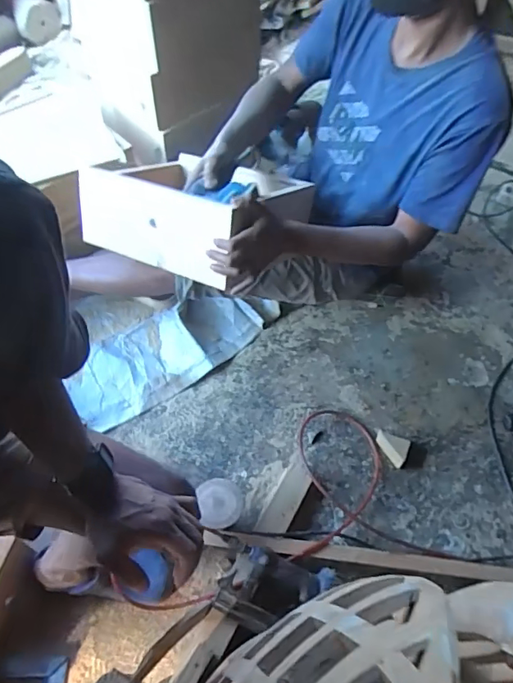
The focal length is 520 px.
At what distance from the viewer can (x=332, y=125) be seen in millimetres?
1059

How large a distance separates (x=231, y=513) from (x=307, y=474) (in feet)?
0.700

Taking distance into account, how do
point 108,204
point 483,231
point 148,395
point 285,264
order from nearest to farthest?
1. point 108,204
2. point 285,264
3. point 148,395
4. point 483,231

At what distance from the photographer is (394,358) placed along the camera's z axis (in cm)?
128.6

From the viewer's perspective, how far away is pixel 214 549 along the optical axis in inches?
40.05

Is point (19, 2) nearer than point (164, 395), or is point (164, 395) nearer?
point (164, 395)

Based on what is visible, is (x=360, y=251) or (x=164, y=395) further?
(x=164, y=395)

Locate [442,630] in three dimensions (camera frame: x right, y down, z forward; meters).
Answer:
(0.145, 0.225, 0.407)

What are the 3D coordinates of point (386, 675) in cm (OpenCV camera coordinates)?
(9.3, 23.9, 37.3)

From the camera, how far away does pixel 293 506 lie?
1041 mm

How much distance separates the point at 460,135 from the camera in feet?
2.785

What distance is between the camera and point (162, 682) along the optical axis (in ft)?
2.922

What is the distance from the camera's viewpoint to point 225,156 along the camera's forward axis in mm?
986

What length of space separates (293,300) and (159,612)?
0.688 metres

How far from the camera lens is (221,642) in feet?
2.933

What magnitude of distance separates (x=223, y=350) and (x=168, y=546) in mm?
759

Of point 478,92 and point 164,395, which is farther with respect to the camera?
point 164,395

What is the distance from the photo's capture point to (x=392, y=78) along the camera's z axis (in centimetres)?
92.5

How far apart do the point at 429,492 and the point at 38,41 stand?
222.5 centimetres

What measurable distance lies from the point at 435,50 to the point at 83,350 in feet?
2.555

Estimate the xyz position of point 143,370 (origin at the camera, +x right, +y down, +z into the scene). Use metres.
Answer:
(-0.268, 0.069, 1.243)

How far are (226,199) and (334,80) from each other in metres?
0.371

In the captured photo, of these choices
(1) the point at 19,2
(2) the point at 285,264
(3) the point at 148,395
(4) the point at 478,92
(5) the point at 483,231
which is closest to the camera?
(4) the point at 478,92
